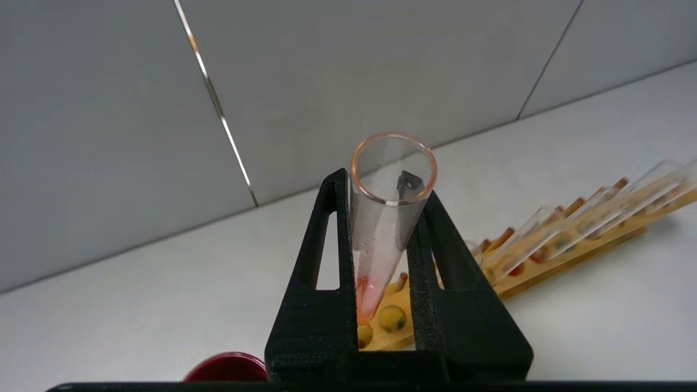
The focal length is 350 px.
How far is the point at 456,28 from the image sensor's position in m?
0.339

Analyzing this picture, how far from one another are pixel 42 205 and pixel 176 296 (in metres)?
0.150

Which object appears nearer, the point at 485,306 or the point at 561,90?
the point at 485,306

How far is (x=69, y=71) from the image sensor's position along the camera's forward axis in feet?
0.773

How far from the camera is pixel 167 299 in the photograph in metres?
0.378

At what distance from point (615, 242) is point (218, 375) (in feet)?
1.436

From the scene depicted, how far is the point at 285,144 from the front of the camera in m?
0.369

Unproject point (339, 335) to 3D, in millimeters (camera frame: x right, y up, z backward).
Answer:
(-1, -29, -72)

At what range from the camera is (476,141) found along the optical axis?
49.2 centimetres

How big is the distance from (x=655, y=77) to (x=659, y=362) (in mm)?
462

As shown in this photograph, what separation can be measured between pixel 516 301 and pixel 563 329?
0.051 m

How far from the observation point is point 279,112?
333mm

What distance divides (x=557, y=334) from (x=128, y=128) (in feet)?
1.456

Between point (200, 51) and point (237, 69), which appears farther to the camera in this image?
point (237, 69)

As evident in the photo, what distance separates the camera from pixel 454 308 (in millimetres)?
76

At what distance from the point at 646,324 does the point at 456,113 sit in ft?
0.994

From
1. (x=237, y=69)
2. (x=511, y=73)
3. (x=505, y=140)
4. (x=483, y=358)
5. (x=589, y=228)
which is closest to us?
(x=483, y=358)

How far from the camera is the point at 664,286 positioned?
1.248ft

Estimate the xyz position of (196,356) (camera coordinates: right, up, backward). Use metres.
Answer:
(-0.147, -0.162, -0.346)

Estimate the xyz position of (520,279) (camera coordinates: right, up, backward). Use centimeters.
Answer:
(15.1, -7.3, -29.9)

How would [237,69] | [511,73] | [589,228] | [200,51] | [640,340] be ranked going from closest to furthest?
[200,51] < [237,69] < [589,228] < [640,340] < [511,73]

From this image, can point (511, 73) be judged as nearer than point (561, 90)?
Yes

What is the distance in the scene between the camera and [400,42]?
0.326m
